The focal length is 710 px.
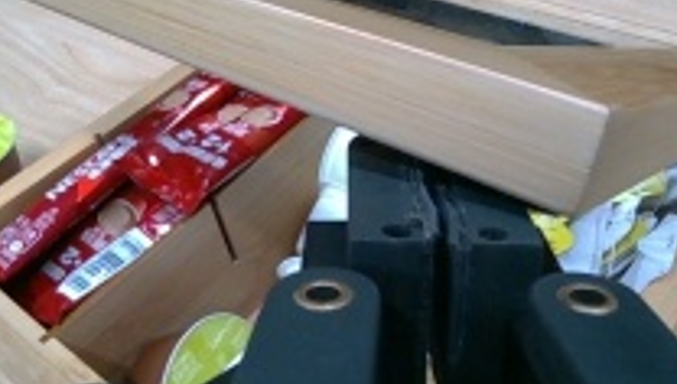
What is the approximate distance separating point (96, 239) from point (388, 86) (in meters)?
0.213

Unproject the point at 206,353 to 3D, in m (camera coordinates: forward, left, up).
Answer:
(0.232, 0.042, -0.052)

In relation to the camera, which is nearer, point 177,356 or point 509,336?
point 509,336

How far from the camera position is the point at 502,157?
82 millimetres

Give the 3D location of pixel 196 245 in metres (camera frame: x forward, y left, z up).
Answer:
(0.253, 0.050, -0.019)

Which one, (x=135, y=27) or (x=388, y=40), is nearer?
(x=388, y=40)

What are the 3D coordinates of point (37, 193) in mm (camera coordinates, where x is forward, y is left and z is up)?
(273, 115, 0)

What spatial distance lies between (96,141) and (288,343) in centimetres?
24.4

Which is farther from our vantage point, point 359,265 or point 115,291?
point 115,291

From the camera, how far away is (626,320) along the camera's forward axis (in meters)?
0.067

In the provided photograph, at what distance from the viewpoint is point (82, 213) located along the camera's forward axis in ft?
0.871

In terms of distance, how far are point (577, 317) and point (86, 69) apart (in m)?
0.455

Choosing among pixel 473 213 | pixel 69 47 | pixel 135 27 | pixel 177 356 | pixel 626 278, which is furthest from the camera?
pixel 69 47

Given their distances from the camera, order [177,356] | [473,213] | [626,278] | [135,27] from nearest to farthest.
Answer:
[473,213] < [135,27] < [626,278] < [177,356]

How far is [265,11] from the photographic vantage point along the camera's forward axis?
3.84 inches

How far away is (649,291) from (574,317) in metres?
0.144

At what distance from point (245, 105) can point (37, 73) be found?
0.254 metres

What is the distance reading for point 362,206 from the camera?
0.282 ft

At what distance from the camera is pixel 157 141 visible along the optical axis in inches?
10.79

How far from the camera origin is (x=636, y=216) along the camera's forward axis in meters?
0.237

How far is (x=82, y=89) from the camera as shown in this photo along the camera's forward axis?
17.89 inches

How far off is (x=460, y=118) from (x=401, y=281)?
2.1cm

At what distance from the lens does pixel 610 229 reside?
229 mm
